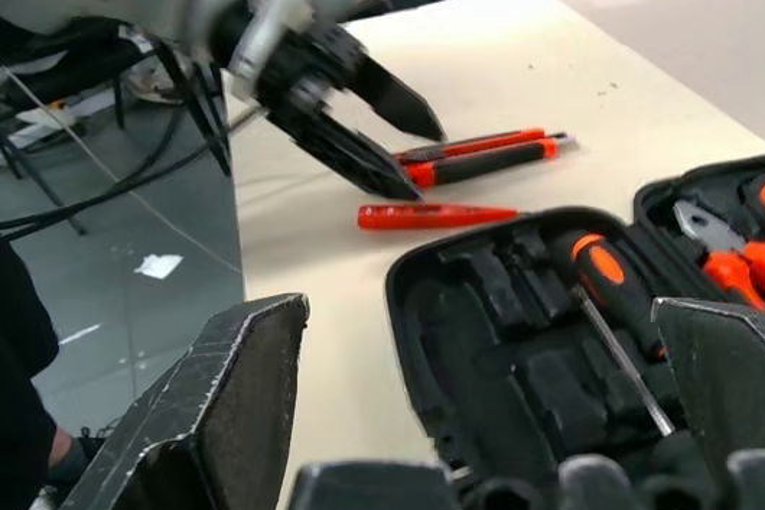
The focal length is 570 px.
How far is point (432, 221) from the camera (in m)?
0.37
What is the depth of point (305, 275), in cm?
35.7
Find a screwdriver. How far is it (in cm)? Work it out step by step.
Location: (580, 252)
Edge pixels: (601, 304), (633, 271)
Span in the image = sqrt((633 - 601)^2 + (304 - 271)^2) = 46 px
True span: about 2.4 cm
Depth = focal length * true span / span in the image = 570 * 2.4 / 46 = 29.7 cm
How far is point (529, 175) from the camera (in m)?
0.41
